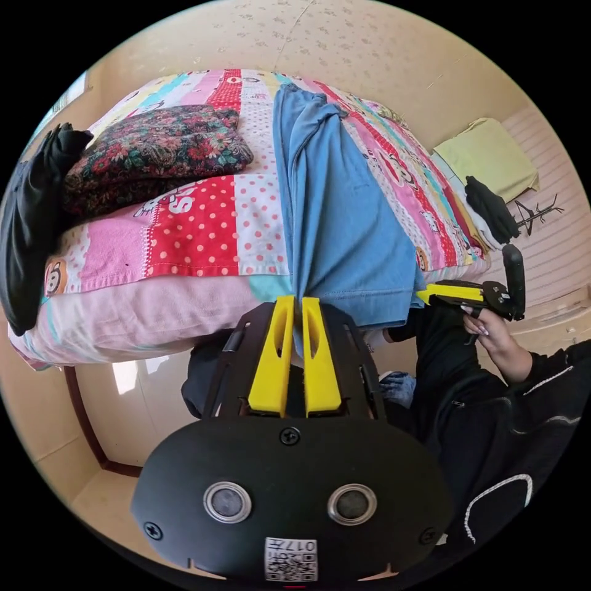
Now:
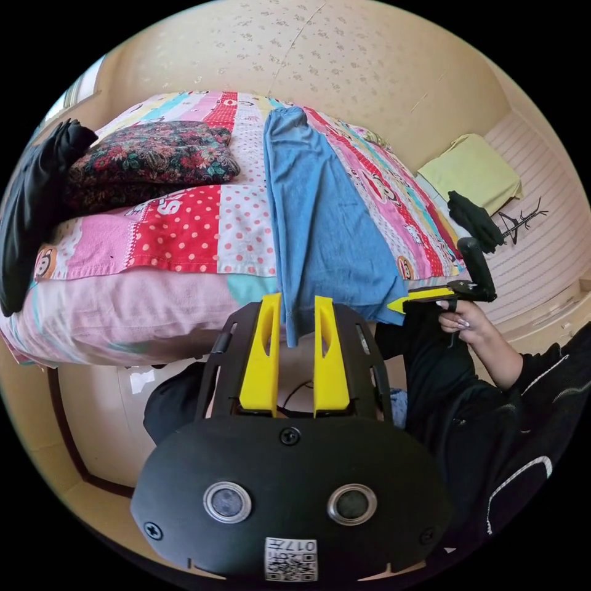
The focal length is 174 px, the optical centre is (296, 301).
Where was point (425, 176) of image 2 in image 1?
[441, 155]
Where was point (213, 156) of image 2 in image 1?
[224, 143]
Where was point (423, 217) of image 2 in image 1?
[440, 200]
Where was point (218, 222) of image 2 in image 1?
[235, 219]
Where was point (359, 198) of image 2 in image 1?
[376, 183]
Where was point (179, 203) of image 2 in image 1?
[191, 200]
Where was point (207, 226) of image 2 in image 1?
[223, 225]
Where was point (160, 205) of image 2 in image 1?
[171, 203]
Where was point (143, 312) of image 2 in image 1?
[167, 317]
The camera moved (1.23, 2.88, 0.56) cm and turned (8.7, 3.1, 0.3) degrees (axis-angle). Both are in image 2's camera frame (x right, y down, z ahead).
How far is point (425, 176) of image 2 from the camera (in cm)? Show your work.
Match in image 1: (441, 155)
Lens distortion: too large to triangulate
Depth ~ 140.0 cm
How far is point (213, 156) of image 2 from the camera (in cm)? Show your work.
Match in image 1: (224, 143)
Lens distortion: too large to triangulate
Depth ~ 19.2 cm
